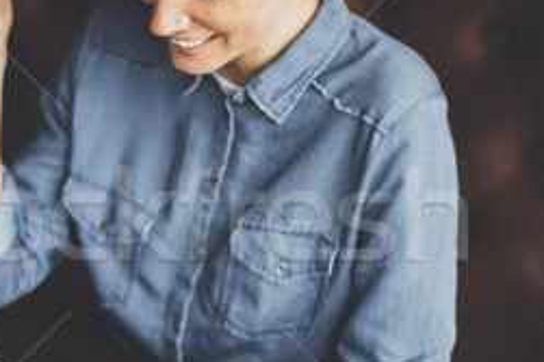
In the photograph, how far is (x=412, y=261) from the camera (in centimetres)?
100

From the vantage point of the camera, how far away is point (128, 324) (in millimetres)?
1238

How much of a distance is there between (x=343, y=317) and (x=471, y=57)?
0.36m

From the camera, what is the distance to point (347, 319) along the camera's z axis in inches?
42.4

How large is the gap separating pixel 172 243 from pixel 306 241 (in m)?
0.18

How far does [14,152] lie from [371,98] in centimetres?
69

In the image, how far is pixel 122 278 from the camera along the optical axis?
1235 millimetres

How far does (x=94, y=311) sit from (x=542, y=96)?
625 millimetres

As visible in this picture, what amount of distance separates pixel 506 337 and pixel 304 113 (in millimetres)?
428

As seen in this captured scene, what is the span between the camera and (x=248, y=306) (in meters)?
1.16

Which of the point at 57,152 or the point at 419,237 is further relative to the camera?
the point at 57,152

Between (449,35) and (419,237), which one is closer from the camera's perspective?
(419,237)

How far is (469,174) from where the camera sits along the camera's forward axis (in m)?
1.30

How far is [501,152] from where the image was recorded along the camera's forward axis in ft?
4.19

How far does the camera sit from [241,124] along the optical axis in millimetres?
1150

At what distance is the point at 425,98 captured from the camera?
1.06 m

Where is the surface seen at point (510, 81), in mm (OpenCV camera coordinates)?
(272, -114, 1254)

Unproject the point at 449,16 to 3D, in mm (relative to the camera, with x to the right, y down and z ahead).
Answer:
(204, -191, 1263)

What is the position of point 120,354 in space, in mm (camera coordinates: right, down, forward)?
(-150, 172, 1037)

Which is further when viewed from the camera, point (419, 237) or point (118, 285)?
point (118, 285)

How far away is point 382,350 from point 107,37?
1.60 ft
